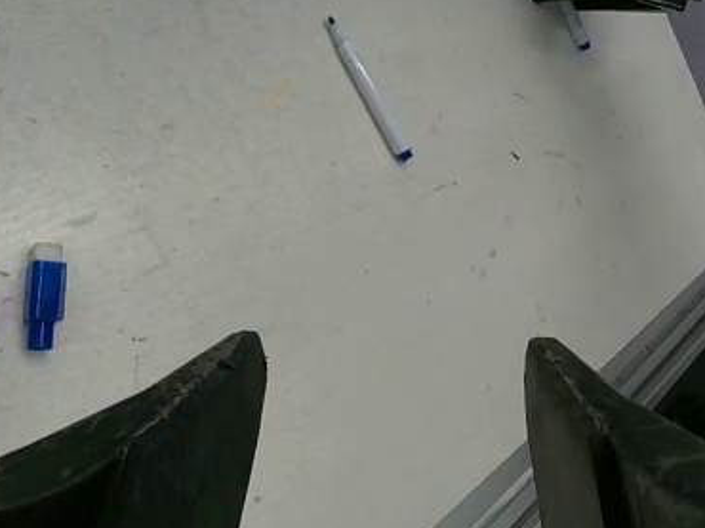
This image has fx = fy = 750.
Estimate the straight-line distance from the gripper tips to the pen @ (345, 50). (in cm) Answer in JSON.
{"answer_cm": 29.2}
